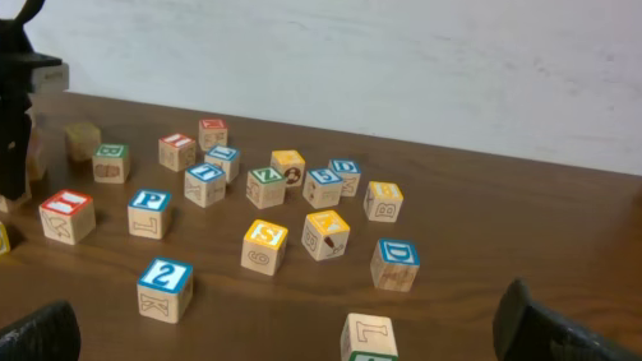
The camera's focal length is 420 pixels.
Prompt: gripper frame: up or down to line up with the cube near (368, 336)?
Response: down

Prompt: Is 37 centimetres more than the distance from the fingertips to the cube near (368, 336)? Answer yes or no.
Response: yes

